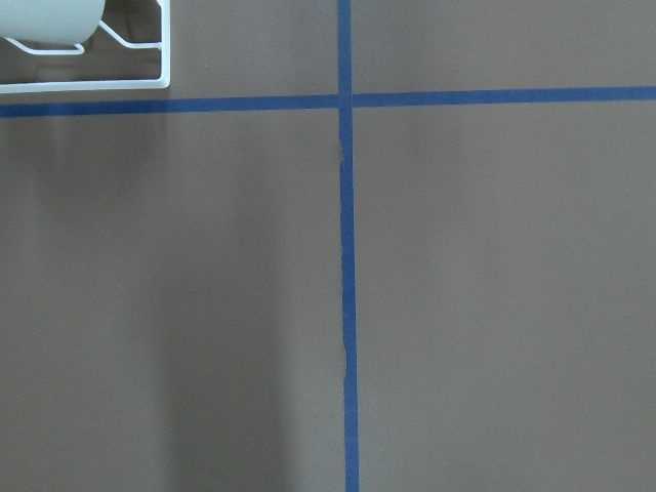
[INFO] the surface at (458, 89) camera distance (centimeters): 35
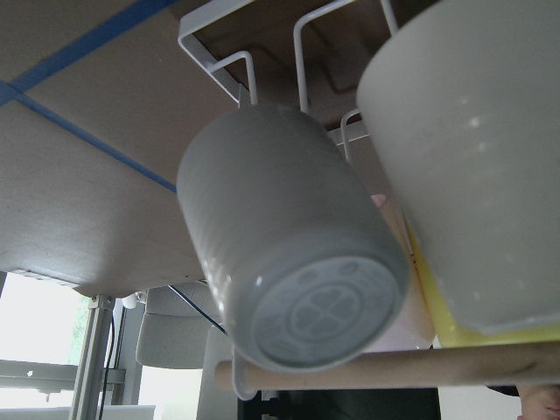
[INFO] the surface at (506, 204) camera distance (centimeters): 9
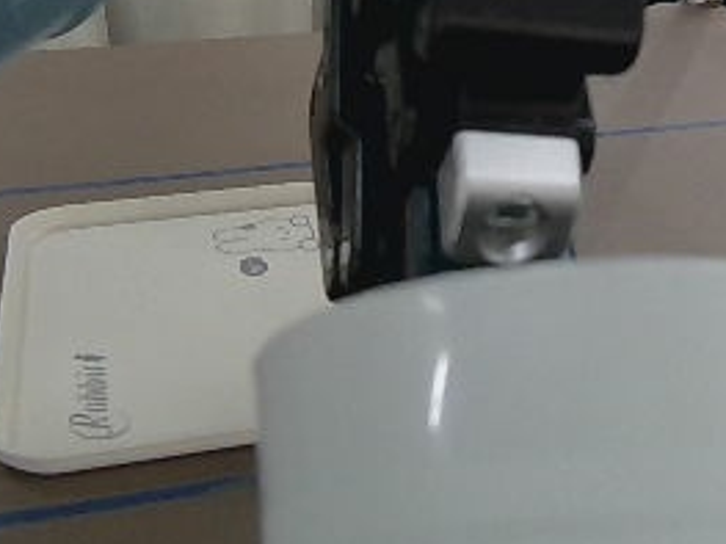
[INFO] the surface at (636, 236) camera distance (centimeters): 81
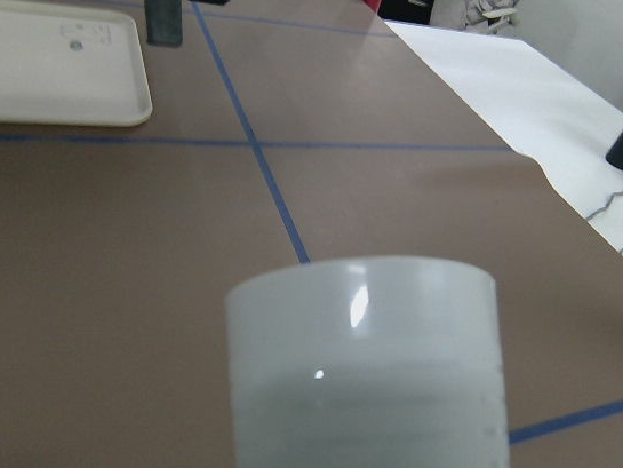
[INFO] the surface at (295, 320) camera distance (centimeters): 9
